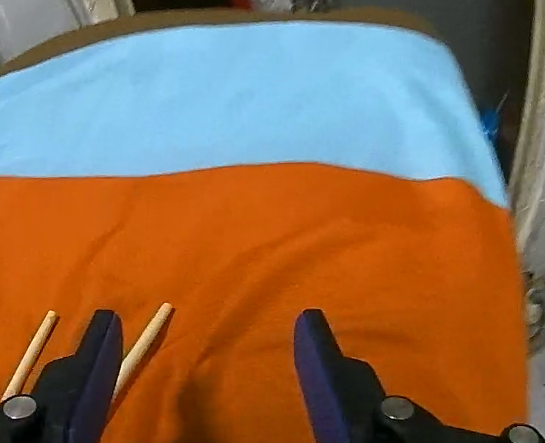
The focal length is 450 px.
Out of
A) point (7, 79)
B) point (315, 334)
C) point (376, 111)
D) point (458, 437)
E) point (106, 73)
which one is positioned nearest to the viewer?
point (458, 437)

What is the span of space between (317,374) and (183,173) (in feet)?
0.46

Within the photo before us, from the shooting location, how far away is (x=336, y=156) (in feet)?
0.69

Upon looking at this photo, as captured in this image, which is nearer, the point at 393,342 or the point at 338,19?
the point at 393,342

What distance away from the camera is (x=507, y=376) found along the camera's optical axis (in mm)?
147

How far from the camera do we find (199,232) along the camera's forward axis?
7.34 inches

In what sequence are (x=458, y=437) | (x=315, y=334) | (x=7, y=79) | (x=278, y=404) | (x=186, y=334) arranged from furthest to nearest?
(x=7, y=79) > (x=186, y=334) > (x=278, y=404) > (x=315, y=334) > (x=458, y=437)

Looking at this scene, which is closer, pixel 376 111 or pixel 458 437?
pixel 458 437

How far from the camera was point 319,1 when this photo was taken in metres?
1.39

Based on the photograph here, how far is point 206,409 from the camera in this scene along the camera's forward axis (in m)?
0.14

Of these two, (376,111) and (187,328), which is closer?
(187,328)

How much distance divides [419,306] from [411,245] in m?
0.03

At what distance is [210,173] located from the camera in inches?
8.28

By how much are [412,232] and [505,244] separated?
1.98 inches

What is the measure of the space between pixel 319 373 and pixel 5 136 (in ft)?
0.89

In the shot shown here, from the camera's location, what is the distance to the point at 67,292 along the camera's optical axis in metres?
0.17

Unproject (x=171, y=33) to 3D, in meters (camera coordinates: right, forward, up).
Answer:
(-0.073, 0.311, 0.141)

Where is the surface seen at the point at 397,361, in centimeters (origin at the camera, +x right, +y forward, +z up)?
(4.3, 14.2, -4.6)

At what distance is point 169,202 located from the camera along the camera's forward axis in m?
0.20

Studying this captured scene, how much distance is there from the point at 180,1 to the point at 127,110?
4.116 ft

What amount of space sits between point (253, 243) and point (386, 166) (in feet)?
0.24

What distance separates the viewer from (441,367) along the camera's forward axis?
14.1cm

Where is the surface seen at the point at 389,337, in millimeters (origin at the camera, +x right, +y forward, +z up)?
(41, 148, -39)
